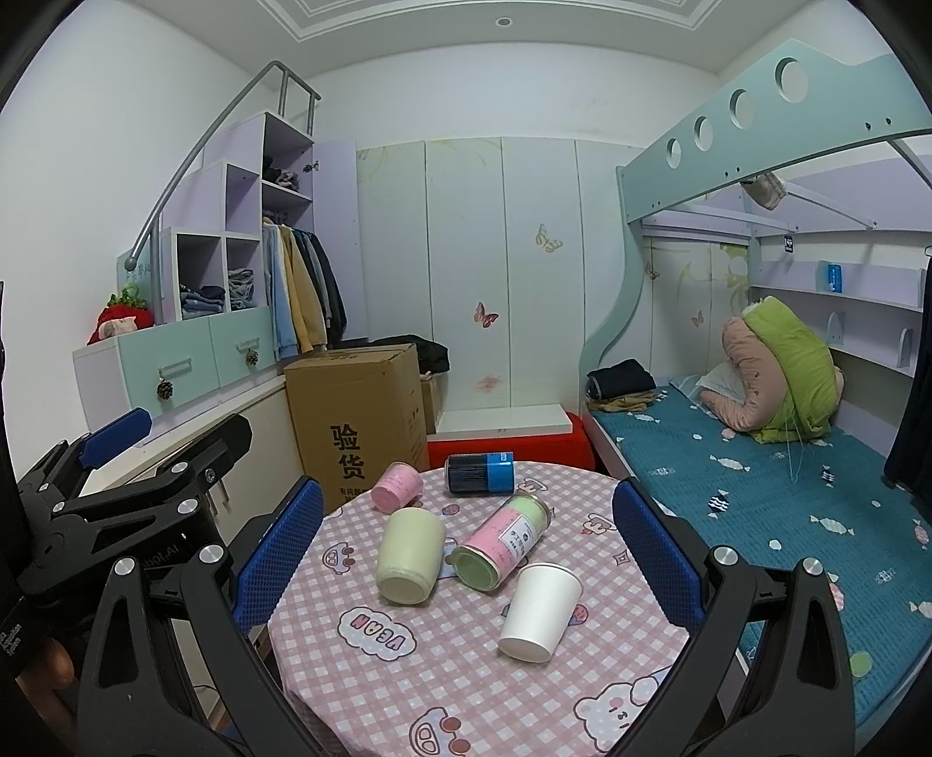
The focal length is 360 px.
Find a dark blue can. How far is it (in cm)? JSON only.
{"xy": [480, 473], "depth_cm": 55.9}
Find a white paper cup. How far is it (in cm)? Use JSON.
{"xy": [538, 611], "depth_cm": 27.3}
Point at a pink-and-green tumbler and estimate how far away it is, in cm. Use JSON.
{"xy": [500, 540], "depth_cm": 37.5}
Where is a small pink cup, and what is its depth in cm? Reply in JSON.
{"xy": [396, 486], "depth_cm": 53.4}
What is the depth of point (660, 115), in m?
1.465
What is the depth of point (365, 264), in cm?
177.3
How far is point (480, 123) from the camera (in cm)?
156.7
